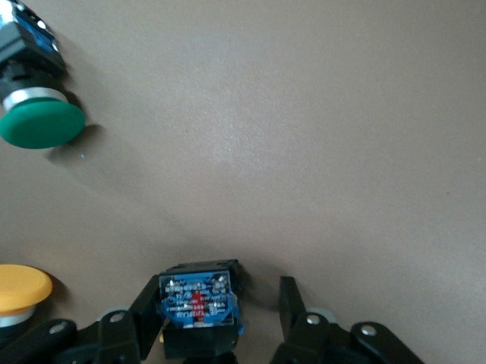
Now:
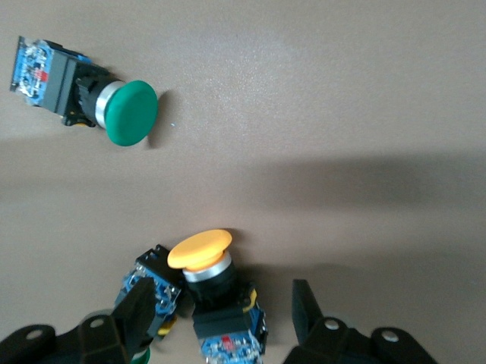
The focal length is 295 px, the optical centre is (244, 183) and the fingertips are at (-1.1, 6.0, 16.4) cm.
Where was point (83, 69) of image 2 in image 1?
[31, 55]
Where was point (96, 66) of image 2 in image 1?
[52, 59]
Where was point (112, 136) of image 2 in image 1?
[1, 132]
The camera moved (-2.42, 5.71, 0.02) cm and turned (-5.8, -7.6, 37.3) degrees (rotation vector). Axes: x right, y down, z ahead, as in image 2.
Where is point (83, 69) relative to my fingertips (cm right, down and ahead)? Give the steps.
In image 1: (31, 55)
Lens distortion: small
Corrected for the turn = (31, 55) rotated by (5.8, 7.6, -37.3) degrees = (41, 170)
Shift in y = 170 - 69 = 101 px
Pixels from centre = 170 - 183 = -13 px
Depth = (focal length * move down - pixels from centre * move ahead) / shift = (295 * 5.71 - (-13) * 0.02) / 101 = (1684.45 - (-0.26)) / 101 = 1684.71 / 101 = 16.7 cm
Right of the camera ~ -9.3 cm
Down from the camera ~ -6.5 cm
Offset = (right, down, depth) - fingertips = (-9.3, -6.5, 16.7) - (-1.1, 6.0, 16.4) = (-8.2, -12.5, 0.3) cm
Would the fingertips close on that exact spot? no
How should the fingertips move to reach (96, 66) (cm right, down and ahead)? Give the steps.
In image 1: (52, 59)
Lens distortion: small
Corrected for the turn = (52, 59) rotated by (5.8, 7.6, -37.3) degrees = (56, 161)
Shift in y = 161 - 66 = 95 px
Pixels from centre = 161 - 183 = -22 px
Depth = (focal length * move down - pixels from centre * move ahead) / shift = (295 * 5.71 - (-22) * 0.02) / 95 = (1684.45 - (-0.44)) / 95 = 1684.89 / 95 = 17.7 cm
Right of the camera = (x - centre x) * depth / focal length = (96 - 244) * 17.7 / 295 = -8.9 cm
Down from the camera = (y - centre y) * depth / focal length = (66 - 183) * 17.7 / 295 = -7.0 cm
Offset = (right, down, depth) - fingertips = (-8.9, -7.0, 17.7) - (-1.1, 6.0, 16.4) = (-7.8, -13.0, 1.3) cm
Would the fingertips close on that exact spot? no
